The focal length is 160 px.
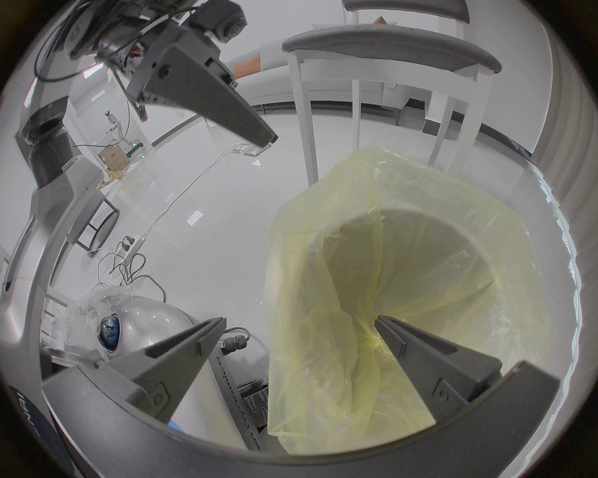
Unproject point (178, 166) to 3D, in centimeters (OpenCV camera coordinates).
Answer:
(-95.7, -57.8, 102.7)

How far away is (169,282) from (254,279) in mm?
333

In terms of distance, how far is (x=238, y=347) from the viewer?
23.8 centimetres

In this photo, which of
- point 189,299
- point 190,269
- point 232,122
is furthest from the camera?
point 190,269

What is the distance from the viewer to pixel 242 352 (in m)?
0.311

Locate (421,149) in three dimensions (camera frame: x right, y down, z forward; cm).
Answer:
(63.3, -46.0, 63.9)

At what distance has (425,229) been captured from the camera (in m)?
0.148

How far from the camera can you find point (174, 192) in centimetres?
78.8

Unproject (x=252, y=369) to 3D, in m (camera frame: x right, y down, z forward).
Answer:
(-0.101, 0.286, 0.287)

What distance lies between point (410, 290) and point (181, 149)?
2.025m

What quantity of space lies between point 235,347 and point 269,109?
78.51 inches

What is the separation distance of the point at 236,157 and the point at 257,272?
0.750 m

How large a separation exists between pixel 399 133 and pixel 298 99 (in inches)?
32.56

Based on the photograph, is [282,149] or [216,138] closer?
[282,149]

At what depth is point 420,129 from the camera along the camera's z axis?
2.575 ft

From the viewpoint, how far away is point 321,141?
0.787 metres

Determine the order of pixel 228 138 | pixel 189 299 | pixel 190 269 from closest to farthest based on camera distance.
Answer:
pixel 189 299 < pixel 190 269 < pixel 228 138

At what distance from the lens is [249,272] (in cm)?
42.5

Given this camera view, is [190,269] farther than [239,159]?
No

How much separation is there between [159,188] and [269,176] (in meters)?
0.880

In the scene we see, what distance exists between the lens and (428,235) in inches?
5.81

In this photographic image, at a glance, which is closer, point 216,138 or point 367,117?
point 367,117

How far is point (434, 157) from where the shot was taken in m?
0.462
